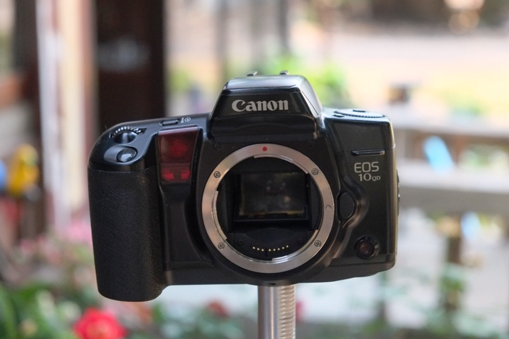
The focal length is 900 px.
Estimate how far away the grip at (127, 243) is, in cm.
45.8
